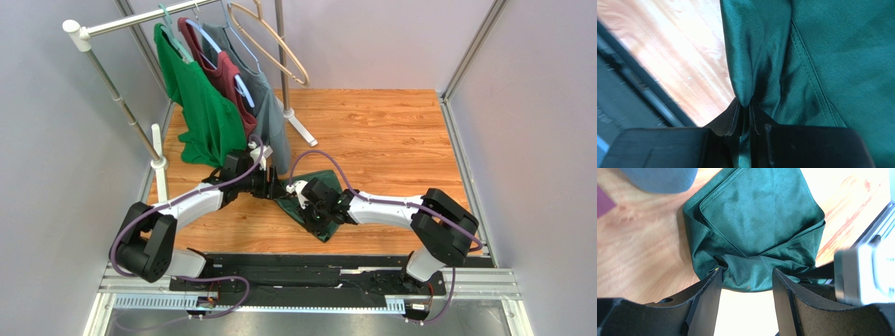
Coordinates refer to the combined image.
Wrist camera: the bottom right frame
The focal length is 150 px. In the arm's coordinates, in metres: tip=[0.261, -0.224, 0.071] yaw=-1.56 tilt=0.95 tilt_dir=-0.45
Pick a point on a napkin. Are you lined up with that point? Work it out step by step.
Napkin: at (754, 220)
Spot straight below the gripper: (727, 266)
Offset right in the image ≈ 0.051 m
Offset up in the image ≈ 0.063 m
Image right, in the arm's axes = (cos(yaw), sin(yaw)) = (cos(-1.56), sin(-1.56)) = (0.011, -1.000)
Image up, in the arm's axes = (-sin(yaw), cos(yaw)) = (1.000, 0.011)
Move = offset right · image right + offset up · image up = 0.051 · (0.011, -1.000) + 0.063 · (1.000, 0.011) = (0.064, -0.050) m
Target = tip + move = (0.261, -0.224) + (0.064, -0.050) = (0.325, -0.274) m
Distance to move = √(0.064² + (-0.050)²) = 0.081 m
Lined up (within 0.02 m)? 0.081 ≥ 0.02, so no
